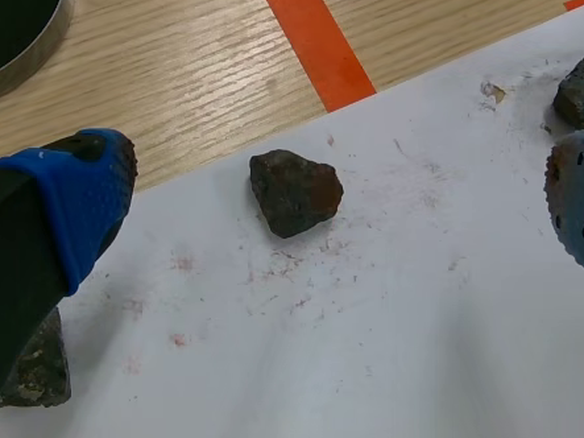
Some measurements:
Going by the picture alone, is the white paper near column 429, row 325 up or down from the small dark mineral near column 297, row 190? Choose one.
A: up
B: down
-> B
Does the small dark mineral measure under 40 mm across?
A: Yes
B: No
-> A
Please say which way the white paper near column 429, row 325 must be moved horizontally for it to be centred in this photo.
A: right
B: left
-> B
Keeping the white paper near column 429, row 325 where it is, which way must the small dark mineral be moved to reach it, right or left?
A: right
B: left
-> A
